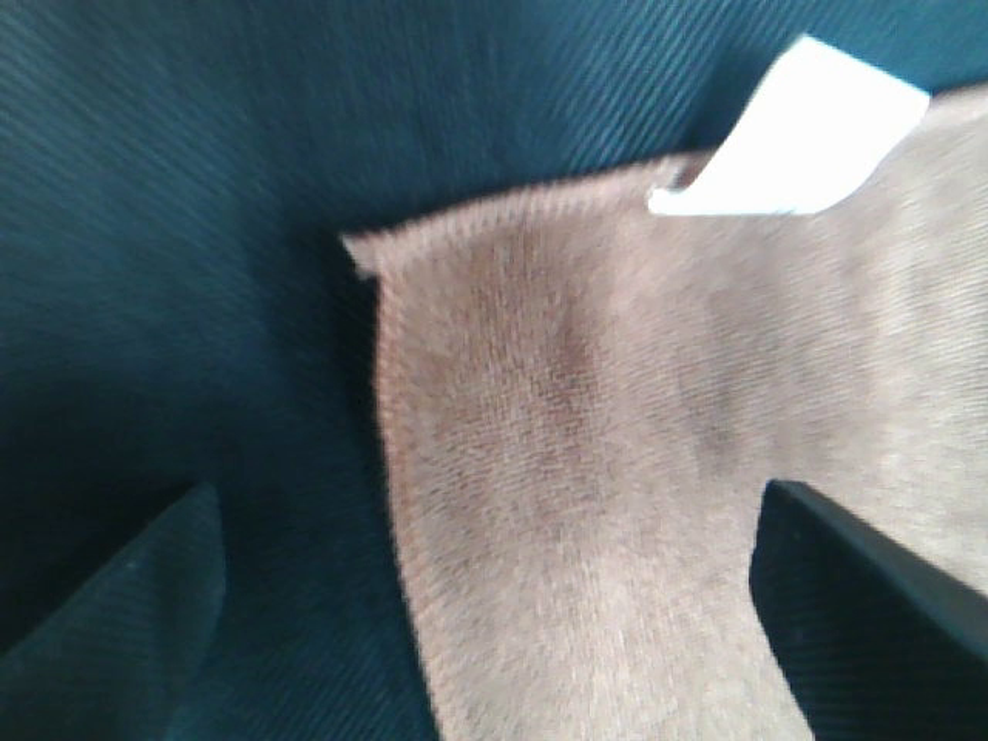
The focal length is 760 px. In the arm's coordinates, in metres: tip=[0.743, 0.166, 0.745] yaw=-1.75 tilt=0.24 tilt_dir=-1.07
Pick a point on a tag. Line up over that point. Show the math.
Tag: pixel (825, 116)
Spot straight below the gripper: (473, 496)
Offset right in the picture ≈ 0.058 m
Offset up in the picture ≈ 0.066 m
Picture right, in the arm's axes = (cos(yaw), sin(yaw)) = (cos(-1.75), sin(-1.75)) = (-0.178, -0.984)
Picture up, in the arm's axes = (-sin(yaw), cos(yaw)) = (0.984, -0.178)
Move = offset right × picture right + offset up × picture up = 0.058 × (-0.178, -0.984) + 0.066 × (0.984, -0.178) = (0.055, -0.069) m
Target = tip + move = (0.743, 0.166) + (0.055, -0.069) = (0.798, 0.097) m
Length of the move = √(0.055² + (-0.069)²) = 0.088 m
Lined up before moving (within 0.02 m)? 0.088 ≥ 0.02, so no
